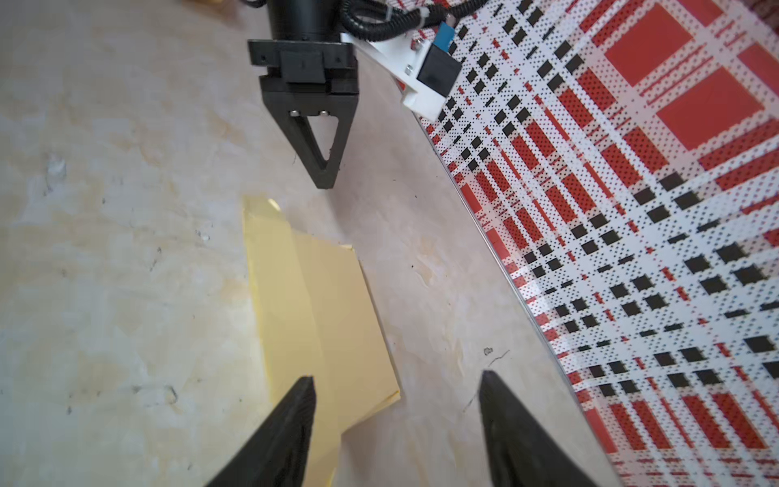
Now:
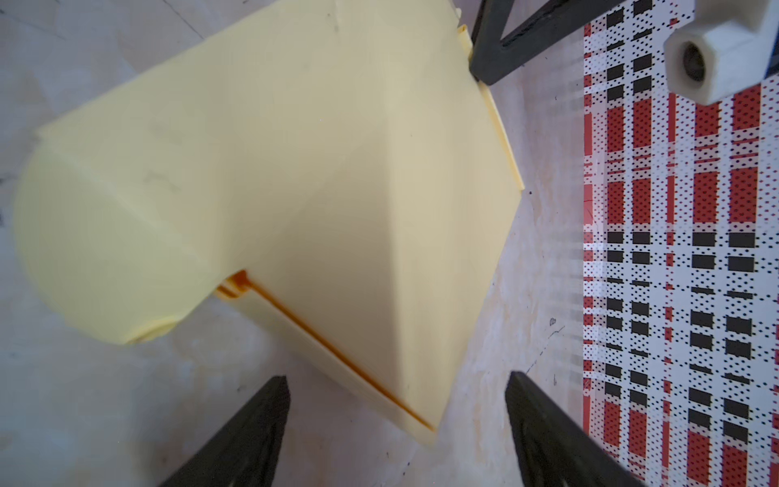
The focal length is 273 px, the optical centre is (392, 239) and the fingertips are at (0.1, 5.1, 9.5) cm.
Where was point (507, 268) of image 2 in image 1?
[406, 327]
